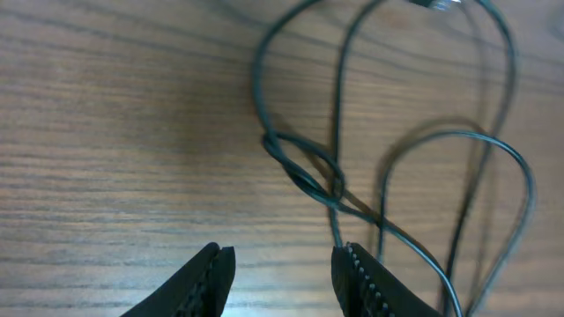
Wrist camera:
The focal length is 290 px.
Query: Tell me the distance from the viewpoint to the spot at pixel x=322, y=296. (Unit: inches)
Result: 7.5 in
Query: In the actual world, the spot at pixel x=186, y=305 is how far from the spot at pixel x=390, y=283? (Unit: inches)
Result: 1.9 in
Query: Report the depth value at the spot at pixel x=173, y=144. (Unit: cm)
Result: 17.2 cm
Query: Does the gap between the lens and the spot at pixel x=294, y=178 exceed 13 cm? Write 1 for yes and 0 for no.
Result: 1
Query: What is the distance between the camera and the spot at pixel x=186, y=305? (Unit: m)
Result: 0.063 m
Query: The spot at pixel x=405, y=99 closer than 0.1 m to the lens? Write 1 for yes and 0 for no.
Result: 0
